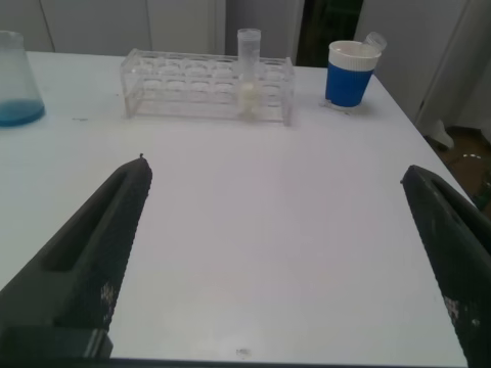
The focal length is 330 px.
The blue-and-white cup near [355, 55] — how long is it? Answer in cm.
9.9
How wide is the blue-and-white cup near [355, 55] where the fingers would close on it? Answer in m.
0.066
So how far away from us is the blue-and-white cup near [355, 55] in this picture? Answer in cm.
51.5
